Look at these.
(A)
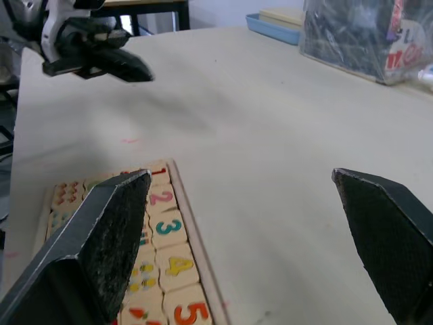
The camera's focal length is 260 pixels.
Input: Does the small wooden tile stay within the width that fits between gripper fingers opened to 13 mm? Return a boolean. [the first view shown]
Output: False
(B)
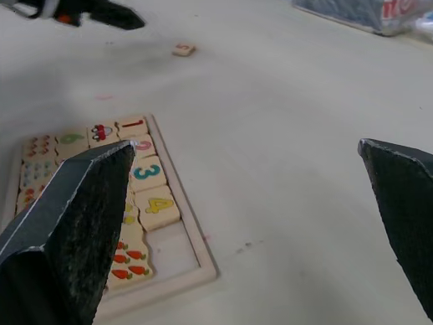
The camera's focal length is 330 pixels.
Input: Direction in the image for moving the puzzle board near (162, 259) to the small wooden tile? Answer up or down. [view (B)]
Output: up
